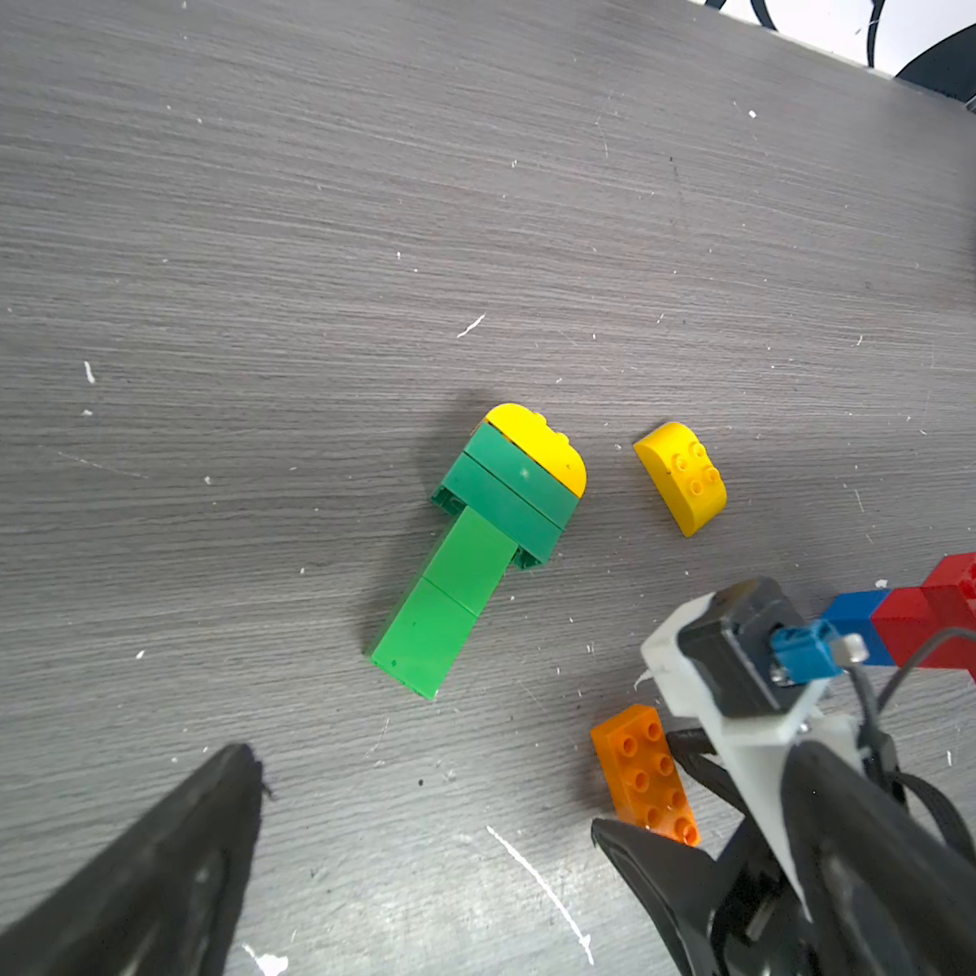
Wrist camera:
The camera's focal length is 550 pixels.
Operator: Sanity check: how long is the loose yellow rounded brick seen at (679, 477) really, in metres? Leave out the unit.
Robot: 0.060
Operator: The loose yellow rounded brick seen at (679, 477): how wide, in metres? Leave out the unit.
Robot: 0.038
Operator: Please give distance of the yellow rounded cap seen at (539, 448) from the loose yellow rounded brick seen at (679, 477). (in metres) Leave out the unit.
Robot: 0.096
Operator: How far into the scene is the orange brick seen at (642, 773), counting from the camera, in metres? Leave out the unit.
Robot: 0.265
